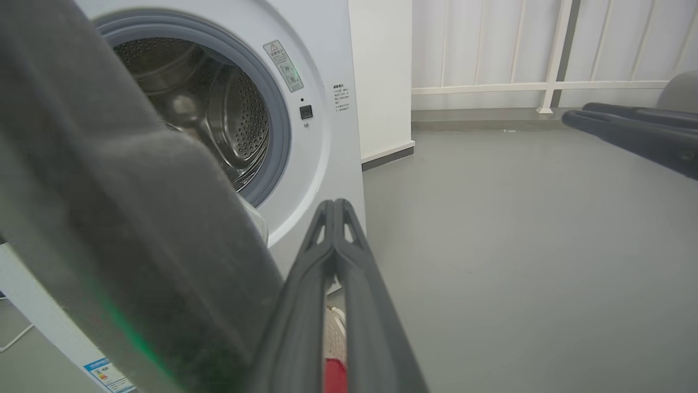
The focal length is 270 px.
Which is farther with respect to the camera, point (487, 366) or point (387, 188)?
point (387, 188)

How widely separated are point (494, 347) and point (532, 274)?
0.846ft

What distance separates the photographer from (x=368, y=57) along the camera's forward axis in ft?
3.628

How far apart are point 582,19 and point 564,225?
1386mm

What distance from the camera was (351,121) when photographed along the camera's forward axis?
511 mm

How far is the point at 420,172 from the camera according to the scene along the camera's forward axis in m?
1.254

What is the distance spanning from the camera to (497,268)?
0.728m

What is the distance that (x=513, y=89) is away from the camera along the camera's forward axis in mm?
1727

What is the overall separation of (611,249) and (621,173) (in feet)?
1.789

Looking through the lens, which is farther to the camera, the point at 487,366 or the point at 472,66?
the point at 472,66

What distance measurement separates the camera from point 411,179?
3.965ft

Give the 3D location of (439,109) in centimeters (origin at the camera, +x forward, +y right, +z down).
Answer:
(190.4, 65.8, -57.1)

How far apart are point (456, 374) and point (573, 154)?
124.8 centimetres

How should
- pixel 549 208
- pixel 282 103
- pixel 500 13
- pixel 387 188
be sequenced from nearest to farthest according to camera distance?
pixel 282 103 → pixel 549 208 → pixel 387 188 → pixel 500 13

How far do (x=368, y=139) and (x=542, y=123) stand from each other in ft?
3.884

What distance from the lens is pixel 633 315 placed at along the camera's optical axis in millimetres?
557

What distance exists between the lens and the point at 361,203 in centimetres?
60.7

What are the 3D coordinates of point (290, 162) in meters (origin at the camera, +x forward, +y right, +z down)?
(0.507, -0.107, -0.051)

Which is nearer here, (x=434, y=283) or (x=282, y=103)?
(x=282, y=103)

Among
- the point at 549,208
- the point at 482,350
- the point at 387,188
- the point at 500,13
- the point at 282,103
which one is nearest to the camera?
the point at 282,103

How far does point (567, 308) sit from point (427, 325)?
33.0 centimetres

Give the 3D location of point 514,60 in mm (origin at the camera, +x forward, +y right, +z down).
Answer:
(1641, 1053, -817)

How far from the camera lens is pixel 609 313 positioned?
574 millimetres
